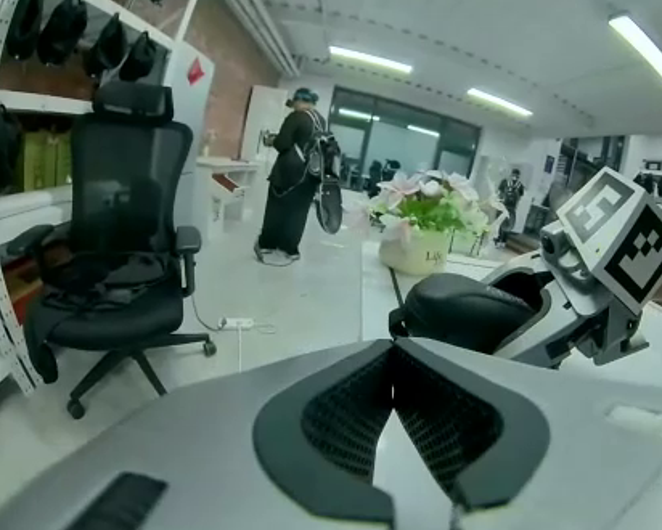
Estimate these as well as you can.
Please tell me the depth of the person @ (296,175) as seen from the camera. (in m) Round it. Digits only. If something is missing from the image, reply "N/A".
1.9
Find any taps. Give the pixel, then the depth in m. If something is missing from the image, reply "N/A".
N/A
